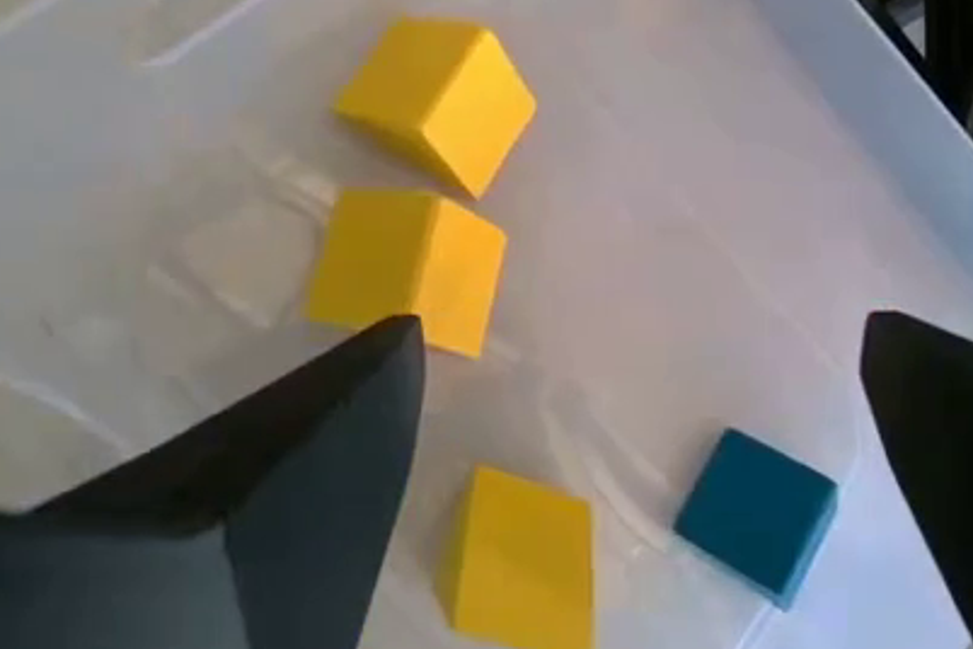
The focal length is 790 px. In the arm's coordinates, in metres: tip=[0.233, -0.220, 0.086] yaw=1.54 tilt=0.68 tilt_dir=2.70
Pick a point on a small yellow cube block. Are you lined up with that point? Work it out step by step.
Small yellow cube block: at (514, 579)
Spot straight below the gripper: (498, 395)
Offset right in the picture ≈ 0.002 m
Offset up in the picture ≈ -0.040 m
Picture right, in the arm's axes = (cos(yaw), sin(yaw)) = (cos(1.54), sin(1.54)) = (0.031, 1.000)
Picture up, in the arm's axes = (-sin(yaw), cos(yaw)) = (-1.000, 0.031)
Move = offset right × picture right + offset up × picture up = 0.002 × (0.031, 1.000) + (-0.040) × (-1.000, 0.031) = (0.040, 0.001) m
New position = tip + move = (0.233, -0.220) + (0.040, 0.001) = (0.273, -0.219) m
Distance to move = √(0.040² + 0.001²) = 0.040 m
Lined up (within 0.02 m)? 0.040 ≥ 0.02, so no
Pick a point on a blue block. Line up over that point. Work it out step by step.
Blue block: at (756, 517)
Spot straight below the gripper: (498, 395)
Offset right in the picture ≈ 0.065 m
Offset up in the picture ≈ -0.029 m
Picture right, in the arm's axes = (cos(yaw), sin(yaw)) = (cos(1.54), sin(1.54)) = (0.031, 1.000)
Picture up, in the arm's axes = (-sin(yaw), cos(yaw)) = (-1.000, 0.031)
Move = offset right × picture right + offset up × picture up = 0.065 × (0.031, 1.000) + (-0.029) × (-1.000, 0.031) = (0.031, 0.064) m
New position = tip + move = (0.233, -0.220) + (0.031, 0.064) = (0.264, -0.156) m
Distance to move = √(0.031² + 0.064²) = 0.071 m
Lined up to begin with (within 0.02 m)? 0.071 ≥ 0.02, so no
